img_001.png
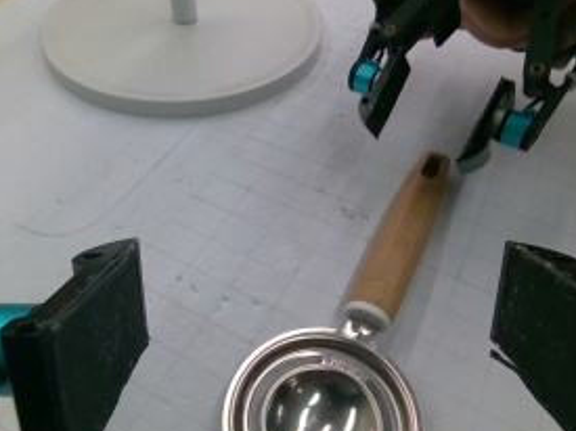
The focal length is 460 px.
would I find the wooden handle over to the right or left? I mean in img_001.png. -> Right
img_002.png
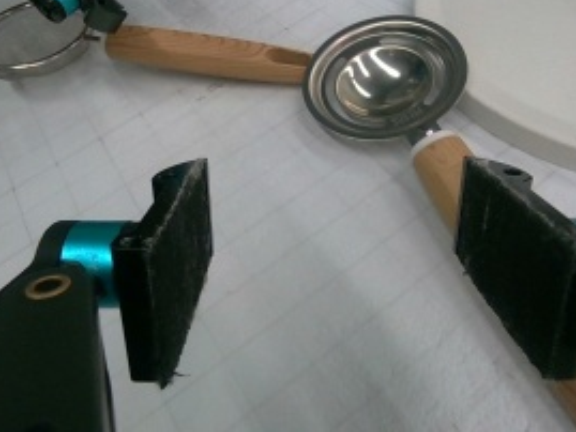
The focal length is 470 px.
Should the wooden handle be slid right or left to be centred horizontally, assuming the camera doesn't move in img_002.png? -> Right
